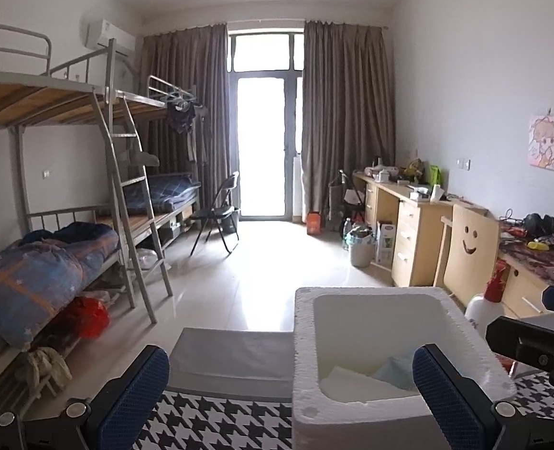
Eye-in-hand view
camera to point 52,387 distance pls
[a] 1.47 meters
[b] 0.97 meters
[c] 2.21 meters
b
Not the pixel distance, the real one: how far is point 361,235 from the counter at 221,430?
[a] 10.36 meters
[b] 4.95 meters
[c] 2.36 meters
c
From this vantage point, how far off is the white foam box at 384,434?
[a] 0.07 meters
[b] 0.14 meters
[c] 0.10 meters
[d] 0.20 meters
b
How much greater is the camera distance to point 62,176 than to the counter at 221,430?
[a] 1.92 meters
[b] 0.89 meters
a
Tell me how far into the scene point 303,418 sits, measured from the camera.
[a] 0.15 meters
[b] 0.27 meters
a
